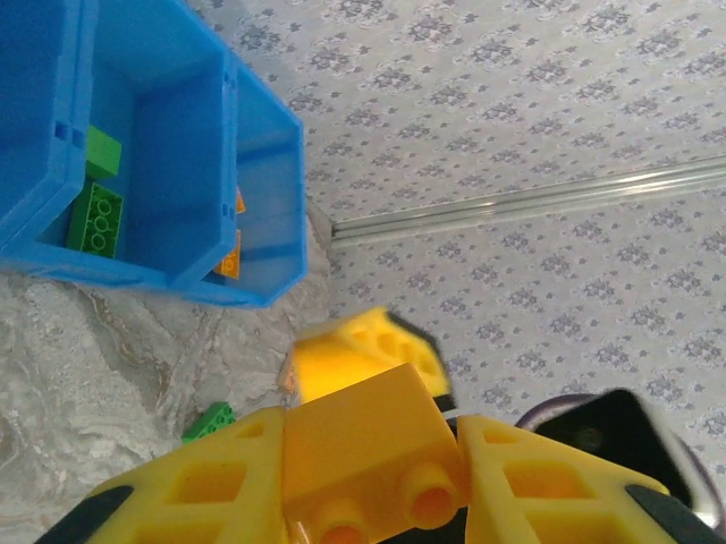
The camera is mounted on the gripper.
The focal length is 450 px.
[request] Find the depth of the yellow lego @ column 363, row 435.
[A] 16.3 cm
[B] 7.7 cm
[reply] B
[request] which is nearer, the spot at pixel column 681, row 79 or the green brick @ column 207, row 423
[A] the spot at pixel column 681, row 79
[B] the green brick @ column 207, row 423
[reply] B
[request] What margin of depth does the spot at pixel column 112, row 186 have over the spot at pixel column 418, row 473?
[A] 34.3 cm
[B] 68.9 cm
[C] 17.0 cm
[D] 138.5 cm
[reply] A
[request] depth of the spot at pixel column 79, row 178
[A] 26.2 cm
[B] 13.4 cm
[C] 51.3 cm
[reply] A
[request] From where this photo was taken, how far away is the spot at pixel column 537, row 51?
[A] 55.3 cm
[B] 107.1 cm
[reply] A
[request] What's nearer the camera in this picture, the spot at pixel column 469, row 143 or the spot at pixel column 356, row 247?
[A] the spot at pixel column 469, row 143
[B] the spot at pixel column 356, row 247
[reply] A
